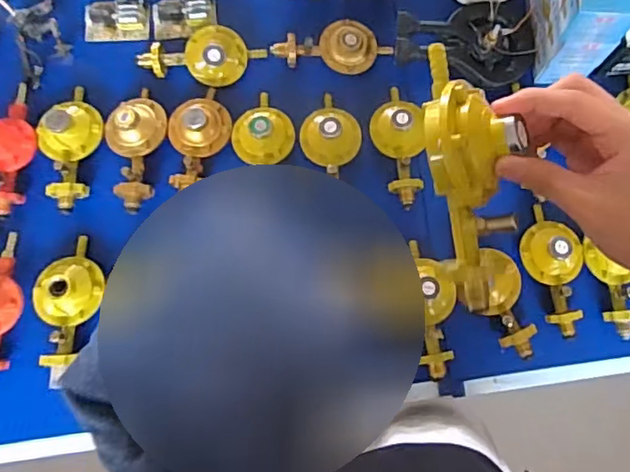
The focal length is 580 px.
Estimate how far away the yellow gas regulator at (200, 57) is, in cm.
81.3
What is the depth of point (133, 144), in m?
0.753
